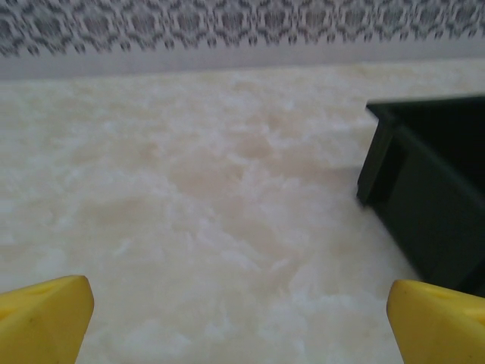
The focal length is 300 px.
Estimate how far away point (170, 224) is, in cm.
23.9
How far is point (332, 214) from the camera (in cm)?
24.8
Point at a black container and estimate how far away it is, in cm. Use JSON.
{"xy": [421, 180], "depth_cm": 18.7}
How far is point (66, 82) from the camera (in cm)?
42.1
